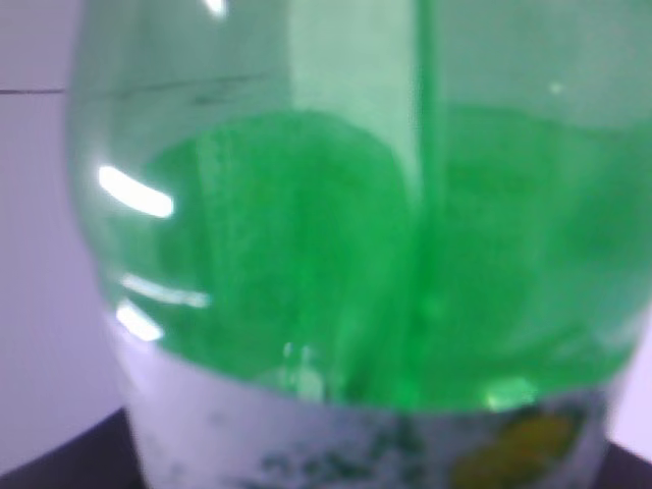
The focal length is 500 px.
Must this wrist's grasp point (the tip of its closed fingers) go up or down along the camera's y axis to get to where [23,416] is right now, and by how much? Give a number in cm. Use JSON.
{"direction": "down", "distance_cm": 11.6}

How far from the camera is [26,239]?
36.2 centimetres

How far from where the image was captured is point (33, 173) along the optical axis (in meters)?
0.35

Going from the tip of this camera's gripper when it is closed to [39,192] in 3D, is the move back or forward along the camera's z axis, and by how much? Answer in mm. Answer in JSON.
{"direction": "forward", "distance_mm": 233}

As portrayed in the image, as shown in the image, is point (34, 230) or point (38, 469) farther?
point (34, 230)

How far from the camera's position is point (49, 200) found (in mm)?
357

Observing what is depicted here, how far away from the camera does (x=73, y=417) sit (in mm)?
417

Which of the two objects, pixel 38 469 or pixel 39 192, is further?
pixel 39 192

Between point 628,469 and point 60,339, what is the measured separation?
414 mm

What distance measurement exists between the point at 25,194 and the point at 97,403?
180 mm

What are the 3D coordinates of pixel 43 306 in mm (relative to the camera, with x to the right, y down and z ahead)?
(-216, 57, 381)

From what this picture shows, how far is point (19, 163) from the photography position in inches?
13.56

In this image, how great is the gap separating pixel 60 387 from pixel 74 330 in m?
0.05

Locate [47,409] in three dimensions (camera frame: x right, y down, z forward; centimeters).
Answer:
(-22.8, 14.5, 40.9)

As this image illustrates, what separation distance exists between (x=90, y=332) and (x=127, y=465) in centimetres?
37.1

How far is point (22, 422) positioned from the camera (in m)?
0.40

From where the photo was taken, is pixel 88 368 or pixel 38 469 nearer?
pixel 38 469

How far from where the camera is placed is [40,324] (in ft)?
1.26

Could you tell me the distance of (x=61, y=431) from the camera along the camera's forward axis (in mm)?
413

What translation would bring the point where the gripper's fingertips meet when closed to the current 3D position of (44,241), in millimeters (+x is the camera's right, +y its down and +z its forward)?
(-208, -24, 245)

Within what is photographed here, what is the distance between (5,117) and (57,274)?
116 mm

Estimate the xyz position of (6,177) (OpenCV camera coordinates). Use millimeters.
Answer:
(-221, -36, 346)

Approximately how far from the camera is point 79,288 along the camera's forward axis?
1.255 feet

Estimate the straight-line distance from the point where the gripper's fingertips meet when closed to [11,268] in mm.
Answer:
339

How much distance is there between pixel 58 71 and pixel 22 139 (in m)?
0.05
